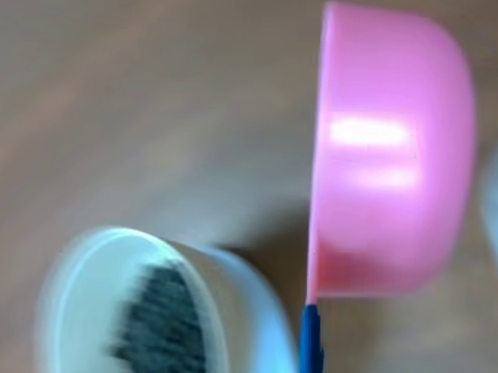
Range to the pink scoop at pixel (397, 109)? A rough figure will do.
10 centimetres

